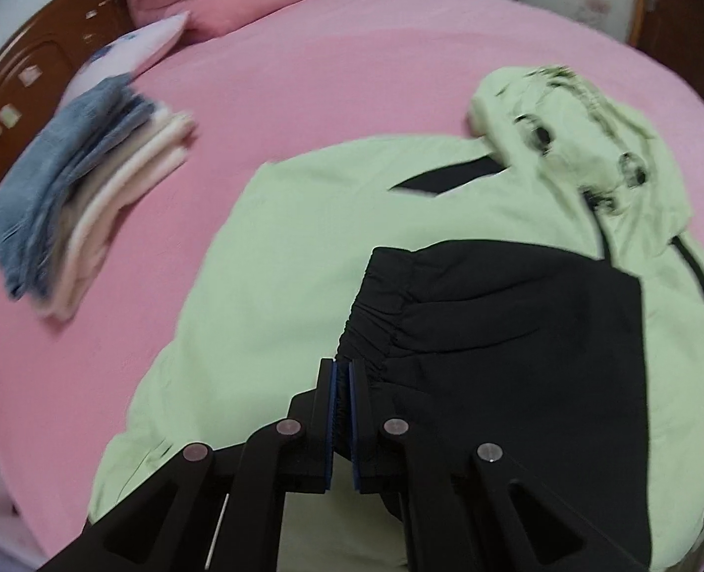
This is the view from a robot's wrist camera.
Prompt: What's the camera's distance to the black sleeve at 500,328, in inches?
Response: About 6.0 inches.

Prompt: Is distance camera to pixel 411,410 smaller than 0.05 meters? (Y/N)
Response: N.

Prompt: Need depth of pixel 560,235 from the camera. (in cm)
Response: About 18.3 centimeters.

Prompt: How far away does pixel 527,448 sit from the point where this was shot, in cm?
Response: About 11.8 centimeters.

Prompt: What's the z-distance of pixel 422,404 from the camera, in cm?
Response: About 13.3 centimeters.

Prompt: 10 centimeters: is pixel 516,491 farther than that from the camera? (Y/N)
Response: N.

